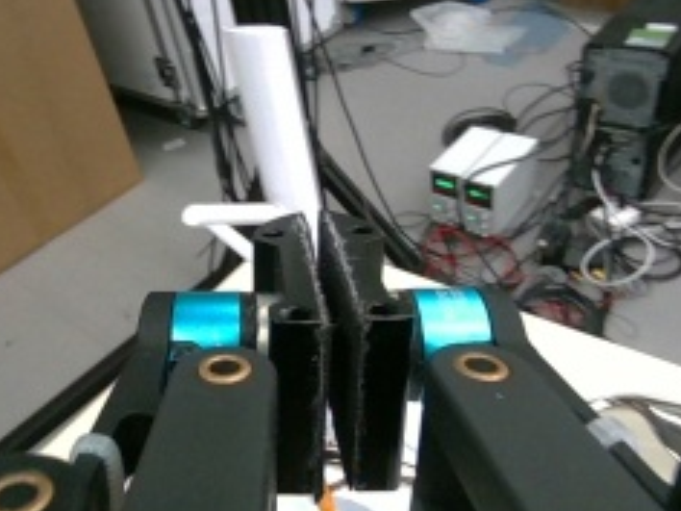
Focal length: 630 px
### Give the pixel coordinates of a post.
272,116

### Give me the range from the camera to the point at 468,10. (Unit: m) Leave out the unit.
2.41

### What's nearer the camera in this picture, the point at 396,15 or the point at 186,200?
point at 186,200

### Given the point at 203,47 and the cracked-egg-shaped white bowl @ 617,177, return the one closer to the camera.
Not visible.

